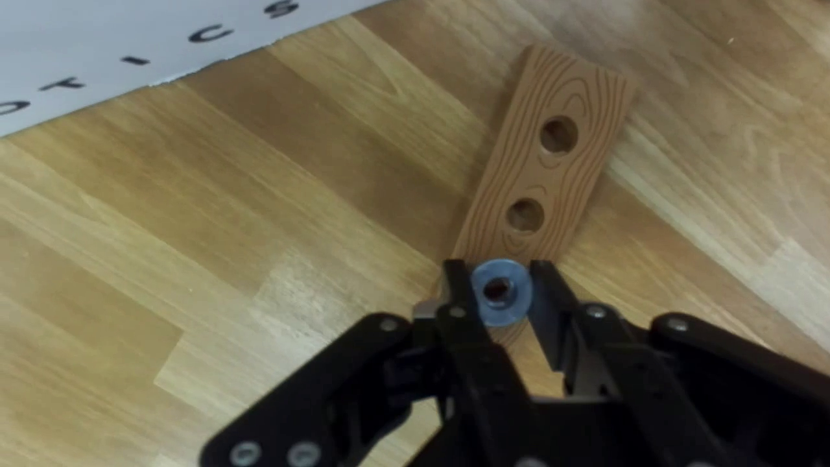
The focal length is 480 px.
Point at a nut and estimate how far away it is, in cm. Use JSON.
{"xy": [520, 292], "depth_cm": 17.1}
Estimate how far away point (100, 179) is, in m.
0.172
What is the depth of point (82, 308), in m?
0.183
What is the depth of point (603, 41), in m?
0.169
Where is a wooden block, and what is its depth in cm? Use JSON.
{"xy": [543, 174], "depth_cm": 17.3}
